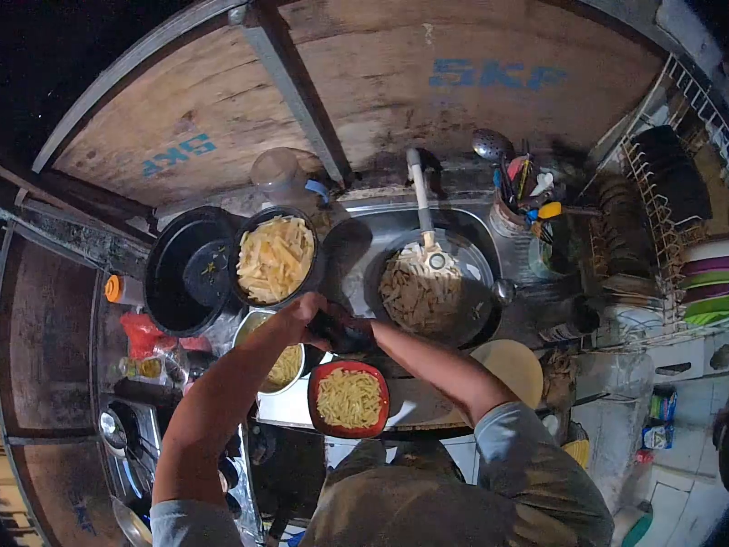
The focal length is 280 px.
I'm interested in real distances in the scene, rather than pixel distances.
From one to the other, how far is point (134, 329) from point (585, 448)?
1.691 meters

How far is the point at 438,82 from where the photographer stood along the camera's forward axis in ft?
1.395

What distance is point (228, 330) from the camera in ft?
2.845

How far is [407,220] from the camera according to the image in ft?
2.584

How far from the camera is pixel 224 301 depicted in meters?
0.903

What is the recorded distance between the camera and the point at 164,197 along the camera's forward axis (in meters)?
0.736

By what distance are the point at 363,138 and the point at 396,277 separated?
35.8cm

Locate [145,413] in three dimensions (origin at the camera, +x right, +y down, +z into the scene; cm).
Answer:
(-74.7, 47.0, 64.3)

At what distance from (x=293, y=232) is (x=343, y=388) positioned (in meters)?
0.371

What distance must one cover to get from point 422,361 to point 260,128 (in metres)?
0.568

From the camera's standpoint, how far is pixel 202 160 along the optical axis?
602 millimetres

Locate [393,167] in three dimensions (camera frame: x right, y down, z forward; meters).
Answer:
(0.080, -0.291, 0.731)

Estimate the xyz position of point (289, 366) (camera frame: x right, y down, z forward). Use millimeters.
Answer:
(-178, 219, 624)

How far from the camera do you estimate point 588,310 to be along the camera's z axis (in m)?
0.535

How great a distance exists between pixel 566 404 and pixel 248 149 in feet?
3.299

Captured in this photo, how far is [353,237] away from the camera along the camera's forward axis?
768 mm

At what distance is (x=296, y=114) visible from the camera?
1.466ft
